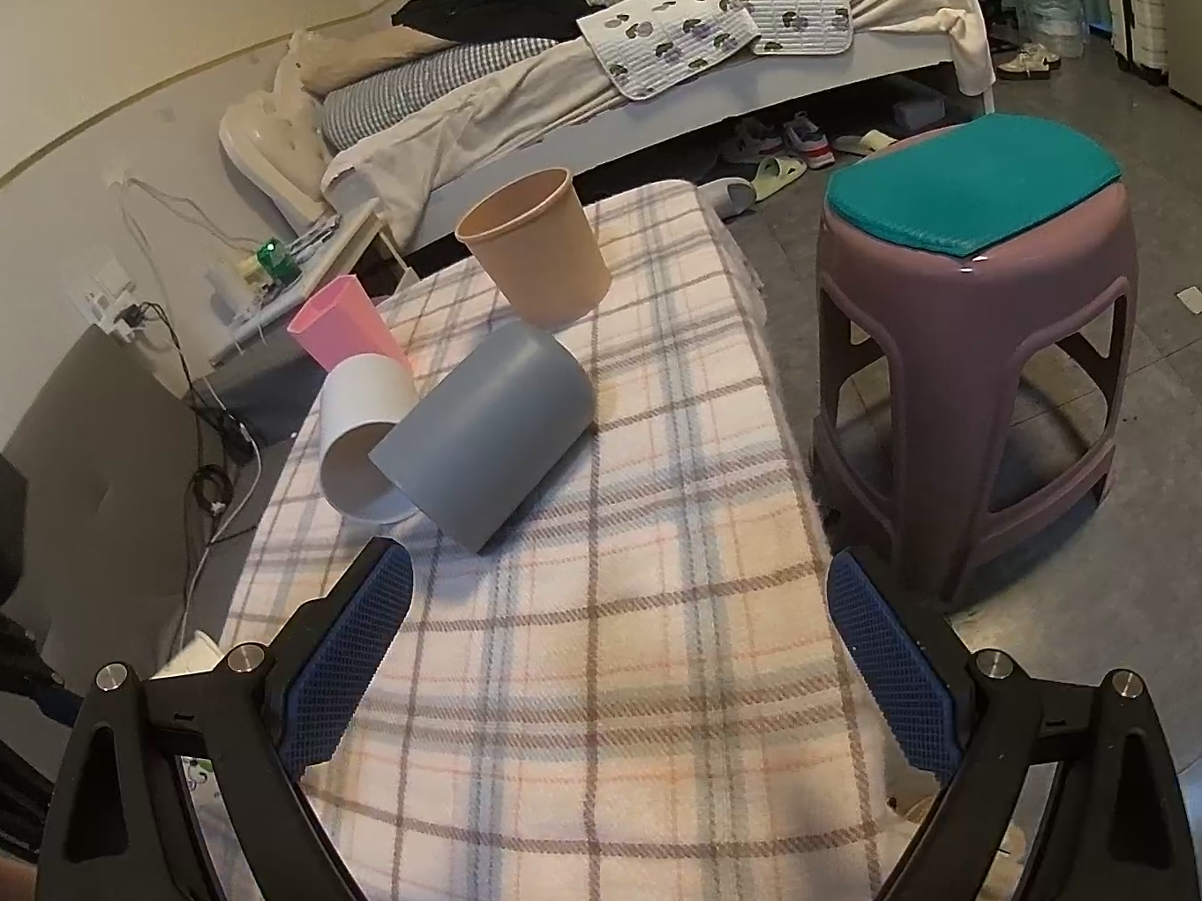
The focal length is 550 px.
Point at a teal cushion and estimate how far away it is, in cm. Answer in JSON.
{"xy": [992, 176], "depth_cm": 37.3}
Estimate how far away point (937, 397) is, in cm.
40.3
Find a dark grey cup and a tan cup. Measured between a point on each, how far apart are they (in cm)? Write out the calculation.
Dark grey cup: pixel (482, 439), depth ≈ 23.5 cm
Tan cup: pixel (531, 236), depth ≈ 32.6 cm
Difference in the image plane ≈ 11.8 cm
Depth difference = 32.6 - 23.5 = 9.1 cm
Total distance = sqrt(difference in the image plane^2 + depth difference^2) = sqrt(11.8^2 + 9.1^2) = 14.9 cm
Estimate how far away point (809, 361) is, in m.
0.948
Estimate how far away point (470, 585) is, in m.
0.248
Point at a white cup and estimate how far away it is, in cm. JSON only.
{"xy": [369, 392], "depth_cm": 29.1}
